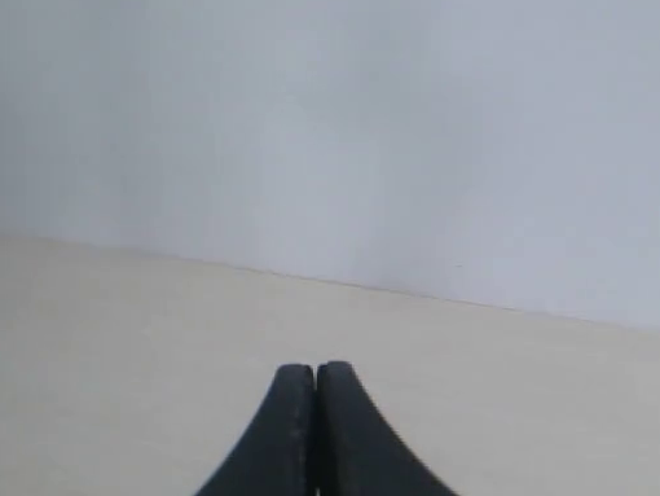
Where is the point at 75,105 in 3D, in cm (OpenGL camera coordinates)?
(-30.2, 16.9, -74.6)

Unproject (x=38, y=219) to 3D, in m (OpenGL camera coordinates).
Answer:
(-0.400, 0.039, -0.863)

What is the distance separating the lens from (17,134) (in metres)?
0.80

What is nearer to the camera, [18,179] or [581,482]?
[581,482]

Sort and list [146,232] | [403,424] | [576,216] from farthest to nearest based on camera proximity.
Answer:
[146,232]
[576,216]
[403,424]

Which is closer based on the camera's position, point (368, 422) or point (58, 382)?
point (368, 422)

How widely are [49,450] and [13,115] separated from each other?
17.99 inches

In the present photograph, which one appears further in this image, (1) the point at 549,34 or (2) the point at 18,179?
(2) the point at 18,179

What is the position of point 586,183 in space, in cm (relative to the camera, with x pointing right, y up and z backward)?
(23.3, 5.9, -59.3)

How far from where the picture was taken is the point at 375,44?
59.2 cm

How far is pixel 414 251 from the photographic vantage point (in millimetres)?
689

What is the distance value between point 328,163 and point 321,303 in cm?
15.8

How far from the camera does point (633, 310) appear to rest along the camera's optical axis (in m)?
0.64

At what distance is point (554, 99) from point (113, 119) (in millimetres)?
482

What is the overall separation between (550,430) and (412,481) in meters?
0.51

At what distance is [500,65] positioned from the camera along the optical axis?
1.856 ft

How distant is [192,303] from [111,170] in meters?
0.20

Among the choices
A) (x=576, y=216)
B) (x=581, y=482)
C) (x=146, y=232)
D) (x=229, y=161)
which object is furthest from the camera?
(x=146, y=232)

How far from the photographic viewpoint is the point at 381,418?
0.315ft

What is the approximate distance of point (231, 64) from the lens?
652 millimetres

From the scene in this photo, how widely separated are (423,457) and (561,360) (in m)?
0.19

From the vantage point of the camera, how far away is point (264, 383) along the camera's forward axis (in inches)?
23.33

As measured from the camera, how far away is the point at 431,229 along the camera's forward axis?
2.193ft
